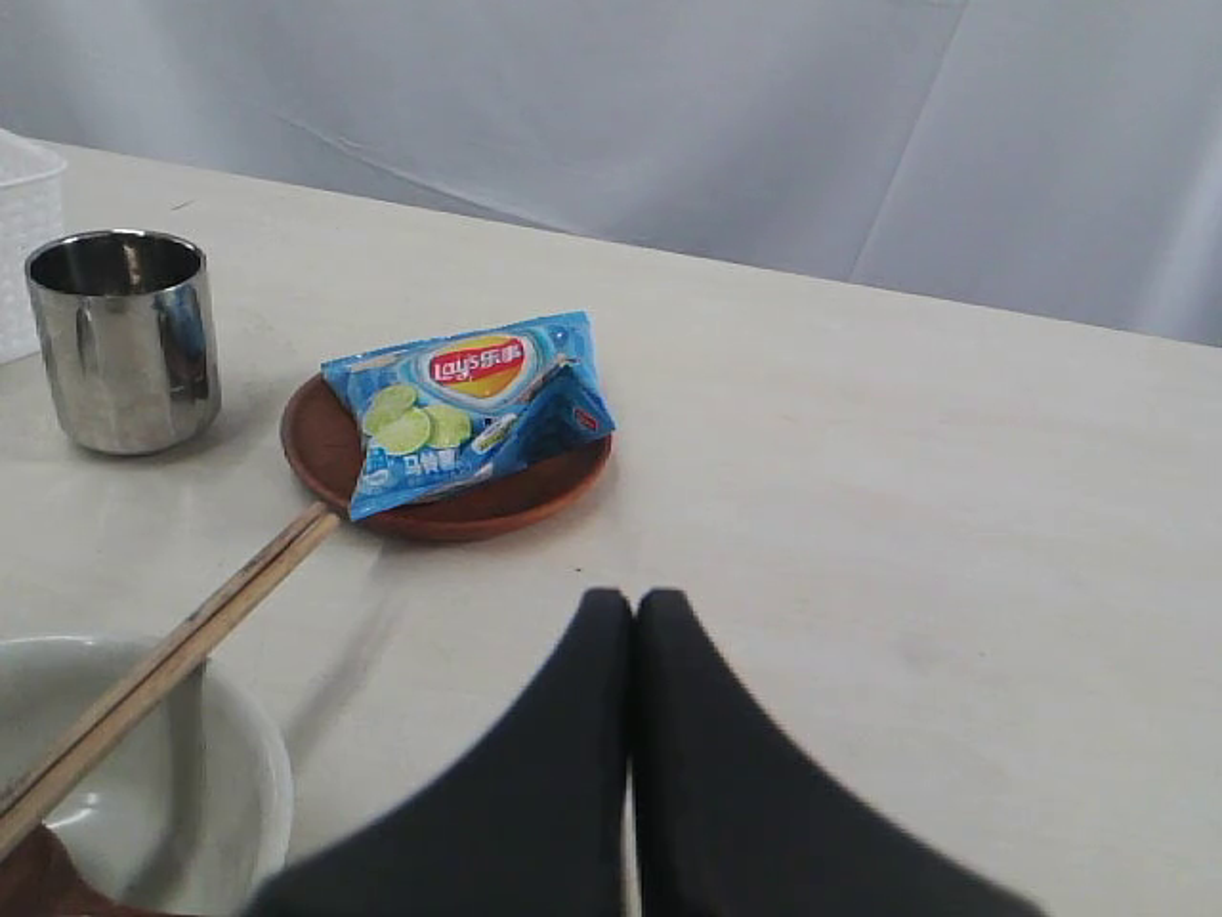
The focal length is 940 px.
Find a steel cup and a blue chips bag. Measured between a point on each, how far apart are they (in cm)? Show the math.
Steel cup: at (125, 339), depth ≈ 38.1 cm
Blue chips bag: at (468, 405), depth ≈ 39.6 cm
Difference across the image ≈ 13.8 cm
Depth difference = 39.6 - 38.1 = 1.5 cm
Straight-line distance = sqrt(difference across the image^2 + depth difference^2) = sqrt(13.8^2 + 1.5^2) = 13.9 cm
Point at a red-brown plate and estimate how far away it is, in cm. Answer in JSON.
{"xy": [468, 501], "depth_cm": 40.9}
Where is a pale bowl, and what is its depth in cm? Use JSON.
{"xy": [134, 805], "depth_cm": 26.9}
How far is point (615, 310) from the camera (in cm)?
60.1
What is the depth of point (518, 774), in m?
0.074
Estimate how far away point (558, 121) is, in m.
0.927
